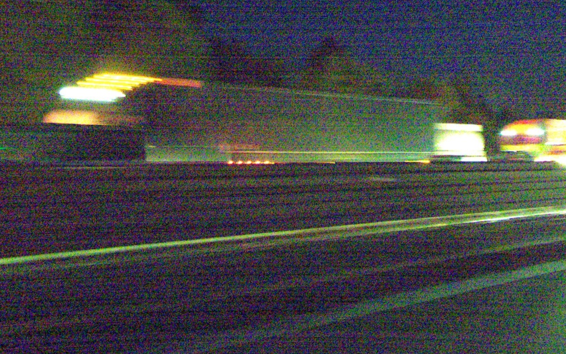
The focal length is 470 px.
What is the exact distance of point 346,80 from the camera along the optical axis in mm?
37868

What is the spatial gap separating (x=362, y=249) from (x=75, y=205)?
3.65 m

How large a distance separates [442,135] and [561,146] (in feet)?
46.0

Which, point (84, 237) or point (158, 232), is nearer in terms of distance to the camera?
point (84, 237)

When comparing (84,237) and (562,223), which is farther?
(562,223)

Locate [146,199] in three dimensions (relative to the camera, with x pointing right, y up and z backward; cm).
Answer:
(-138, -22, -483)

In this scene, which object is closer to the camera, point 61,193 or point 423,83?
point 61,193

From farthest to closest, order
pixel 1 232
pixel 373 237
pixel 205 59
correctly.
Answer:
pixel 205 59
pixel 373 237
pixel 1 232

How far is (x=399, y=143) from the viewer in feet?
71.4

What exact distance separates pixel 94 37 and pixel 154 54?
3.42m

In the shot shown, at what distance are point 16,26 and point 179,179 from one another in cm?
2392

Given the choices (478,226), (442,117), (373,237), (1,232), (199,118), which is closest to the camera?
(1,232)

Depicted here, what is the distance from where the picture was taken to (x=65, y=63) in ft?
88.0

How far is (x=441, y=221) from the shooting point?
8.70 meters

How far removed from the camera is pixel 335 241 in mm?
6735

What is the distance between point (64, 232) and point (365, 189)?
357 cm

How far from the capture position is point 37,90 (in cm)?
2631

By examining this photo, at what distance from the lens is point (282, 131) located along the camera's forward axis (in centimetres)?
1850

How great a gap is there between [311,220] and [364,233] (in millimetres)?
1735

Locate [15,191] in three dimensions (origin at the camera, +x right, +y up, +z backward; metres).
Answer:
(-2.34, -0.12, -4.19)

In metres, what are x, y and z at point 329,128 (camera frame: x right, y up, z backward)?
(1.97, 1.99, -19.77)

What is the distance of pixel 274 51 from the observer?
3721cm

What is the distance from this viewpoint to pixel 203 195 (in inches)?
204
